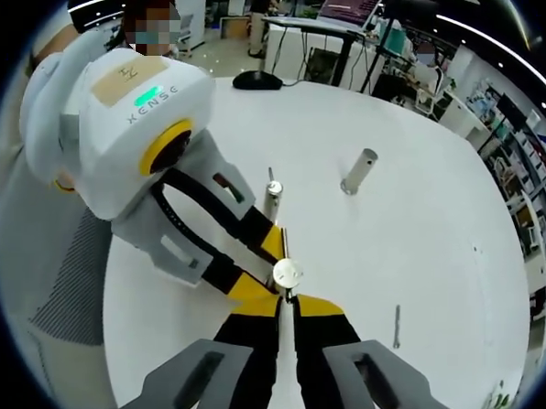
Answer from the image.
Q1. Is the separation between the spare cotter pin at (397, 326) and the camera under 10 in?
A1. yes

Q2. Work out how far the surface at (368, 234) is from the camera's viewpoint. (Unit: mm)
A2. about 211 mm

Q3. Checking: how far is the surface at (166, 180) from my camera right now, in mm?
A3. about 104 mm

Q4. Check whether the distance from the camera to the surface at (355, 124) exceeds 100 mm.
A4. yes

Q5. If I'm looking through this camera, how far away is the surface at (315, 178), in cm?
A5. about 24.8 cm

